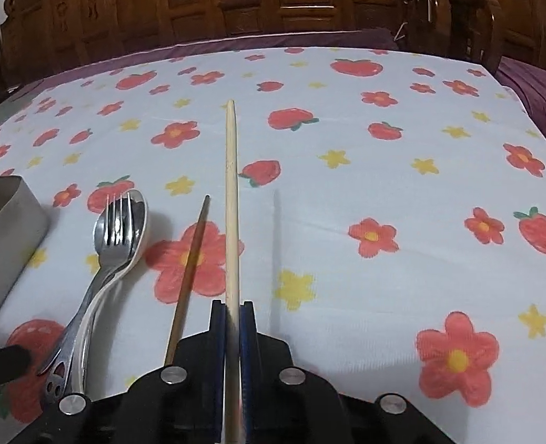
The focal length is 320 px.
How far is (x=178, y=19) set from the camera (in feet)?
3.550

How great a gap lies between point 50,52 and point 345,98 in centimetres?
169.4

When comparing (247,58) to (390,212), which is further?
(247,58)

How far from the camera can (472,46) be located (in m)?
0.597

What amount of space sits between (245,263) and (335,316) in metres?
0.068

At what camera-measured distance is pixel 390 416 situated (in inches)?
2.49

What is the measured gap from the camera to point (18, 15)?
111.5cm

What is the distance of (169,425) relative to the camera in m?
0.063

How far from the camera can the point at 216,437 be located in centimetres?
6.5

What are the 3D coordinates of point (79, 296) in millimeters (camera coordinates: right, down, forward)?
(-138, 54, 198)

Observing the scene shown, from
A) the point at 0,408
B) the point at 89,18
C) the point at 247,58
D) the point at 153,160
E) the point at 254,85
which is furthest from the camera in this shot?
the point at 89,18

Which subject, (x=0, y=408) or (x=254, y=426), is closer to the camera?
(x=254, y=426)

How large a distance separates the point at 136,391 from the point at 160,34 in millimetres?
1409

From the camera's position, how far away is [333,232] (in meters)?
0.220

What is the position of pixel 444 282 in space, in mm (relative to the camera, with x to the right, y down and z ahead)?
(110, 37, 183)

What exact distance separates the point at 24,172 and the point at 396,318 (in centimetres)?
45.8

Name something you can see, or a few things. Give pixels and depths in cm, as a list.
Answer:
- brown chopstick (189,278): 20.4 cm
- light chopstick (231,193): 14.5 cm

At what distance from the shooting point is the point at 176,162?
300 millimetres
